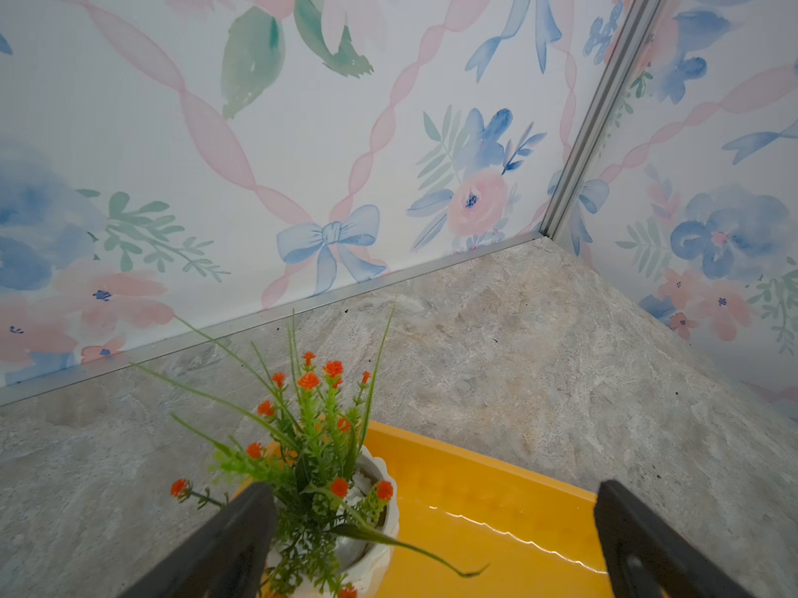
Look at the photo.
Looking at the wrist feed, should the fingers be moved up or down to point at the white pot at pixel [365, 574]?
down
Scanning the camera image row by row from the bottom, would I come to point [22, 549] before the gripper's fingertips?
yes
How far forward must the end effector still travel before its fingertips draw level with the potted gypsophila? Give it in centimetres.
4.5 centimeters
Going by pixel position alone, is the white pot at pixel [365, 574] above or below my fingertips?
below
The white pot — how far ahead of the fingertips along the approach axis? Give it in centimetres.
5.0 centimeters
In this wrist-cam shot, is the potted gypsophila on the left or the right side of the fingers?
left
